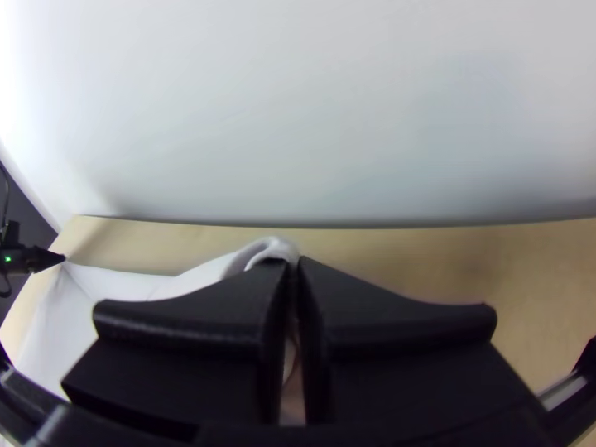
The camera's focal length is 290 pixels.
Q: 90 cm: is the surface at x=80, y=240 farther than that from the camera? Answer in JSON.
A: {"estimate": false}
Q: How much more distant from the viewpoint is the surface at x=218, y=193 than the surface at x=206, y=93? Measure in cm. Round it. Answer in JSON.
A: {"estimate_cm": 10}
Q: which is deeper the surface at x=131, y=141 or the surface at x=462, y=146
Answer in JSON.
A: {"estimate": "surface at x=131, y=141"}
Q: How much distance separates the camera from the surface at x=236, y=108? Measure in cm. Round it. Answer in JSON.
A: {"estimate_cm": 22}
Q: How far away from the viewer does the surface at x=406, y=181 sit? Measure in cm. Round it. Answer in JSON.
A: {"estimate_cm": 23}
